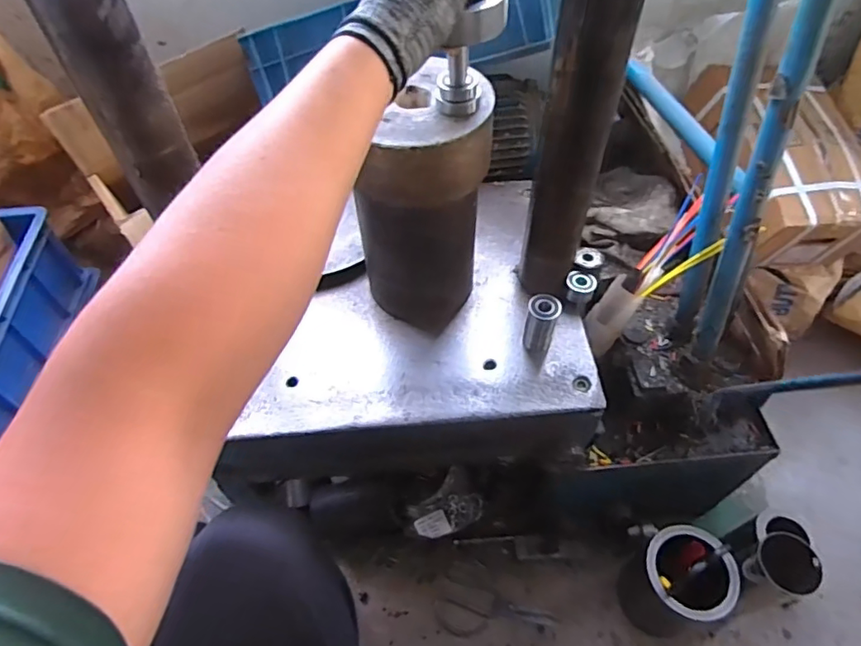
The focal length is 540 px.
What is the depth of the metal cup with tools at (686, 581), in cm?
78.4
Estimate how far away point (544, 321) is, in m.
0.593
